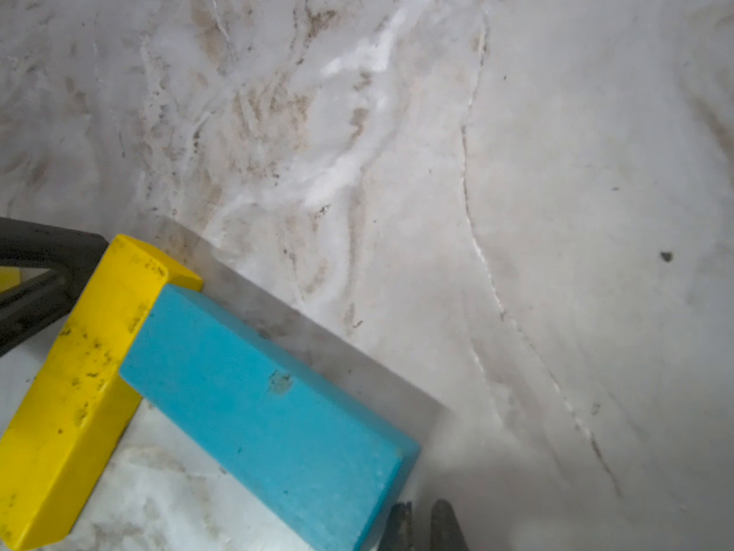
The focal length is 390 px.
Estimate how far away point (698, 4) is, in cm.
10.7
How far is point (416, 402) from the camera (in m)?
0.11
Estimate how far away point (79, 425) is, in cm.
11.8
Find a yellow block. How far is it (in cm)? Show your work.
Position in the image: (69, 396)
Opposite edges: (38, 373), (127, 423)
Span in the image = sqrt((127 - 38)^2 + (423 - 373)^2) = 102 px
Actual span ≈ 3.2 cm
Depth = focal length * actual span / span in the image = 390 * 3.2 / 102 = 12.2 cm
